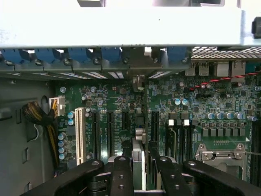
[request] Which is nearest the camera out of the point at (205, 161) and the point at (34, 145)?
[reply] point at (34, 145)
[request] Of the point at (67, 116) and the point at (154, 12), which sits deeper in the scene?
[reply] point at (67, 116)
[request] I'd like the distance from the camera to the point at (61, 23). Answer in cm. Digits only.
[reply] 7
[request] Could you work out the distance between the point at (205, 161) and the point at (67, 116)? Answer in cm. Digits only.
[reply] 20
